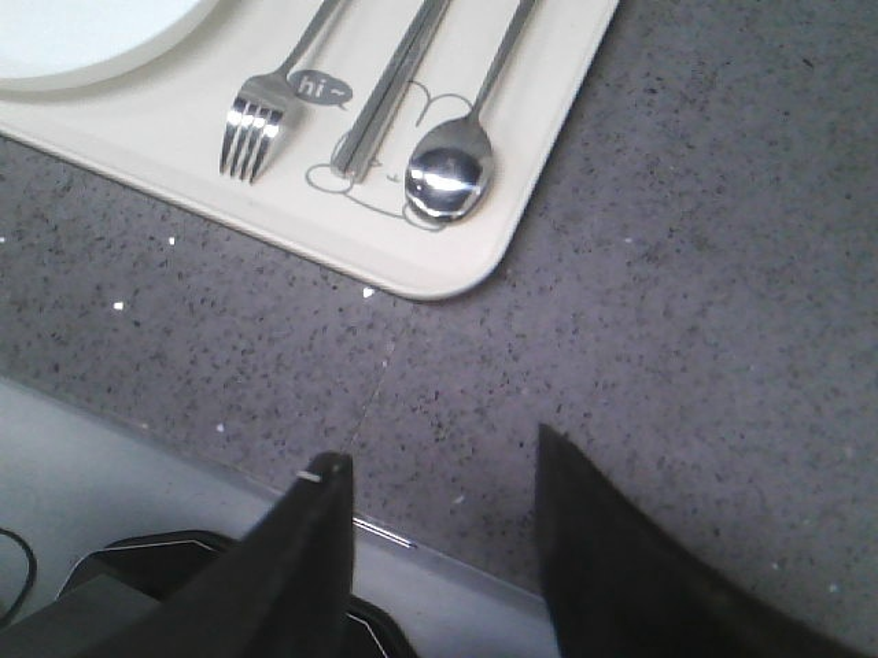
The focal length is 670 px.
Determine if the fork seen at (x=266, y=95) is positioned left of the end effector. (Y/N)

Y

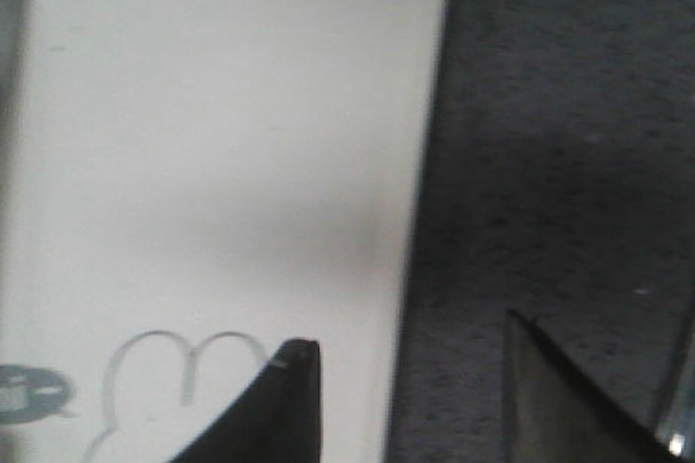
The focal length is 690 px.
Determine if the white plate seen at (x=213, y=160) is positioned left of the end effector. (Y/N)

Y

